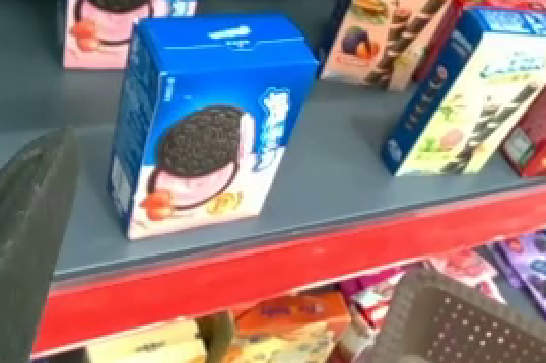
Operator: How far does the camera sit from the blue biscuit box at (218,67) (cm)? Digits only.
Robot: 35.5
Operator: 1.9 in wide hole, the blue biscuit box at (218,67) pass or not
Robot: nope
